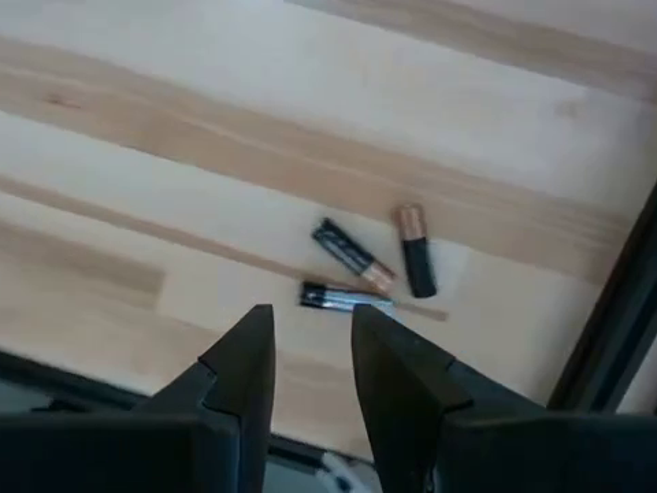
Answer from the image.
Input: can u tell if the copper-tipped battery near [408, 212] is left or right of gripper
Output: right
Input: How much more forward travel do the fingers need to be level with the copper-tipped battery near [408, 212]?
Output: 5.2 inches
